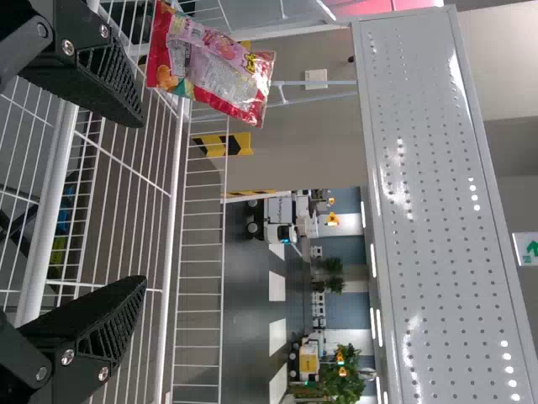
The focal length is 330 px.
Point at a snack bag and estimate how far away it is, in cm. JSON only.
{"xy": [195, 62], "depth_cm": 55.3}
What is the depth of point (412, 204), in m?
0.520
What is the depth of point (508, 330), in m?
0.452
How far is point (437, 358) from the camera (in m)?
0.454
